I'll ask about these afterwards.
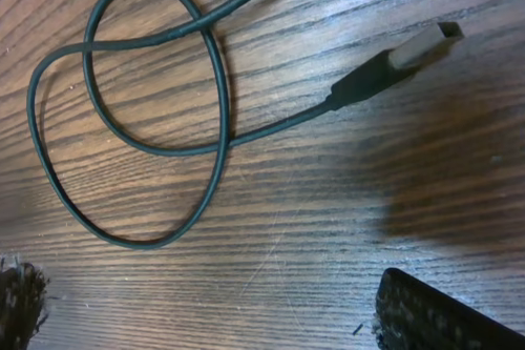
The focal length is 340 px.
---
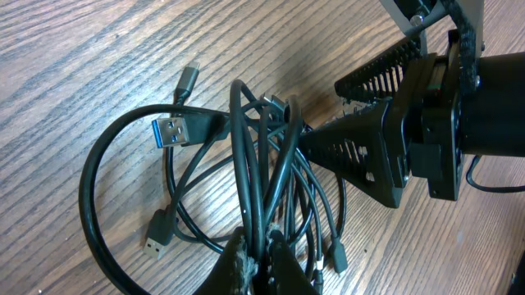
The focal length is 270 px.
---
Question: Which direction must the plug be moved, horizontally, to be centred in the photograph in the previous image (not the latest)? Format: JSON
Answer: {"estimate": "left"}

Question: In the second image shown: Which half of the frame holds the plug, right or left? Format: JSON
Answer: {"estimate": "left"}

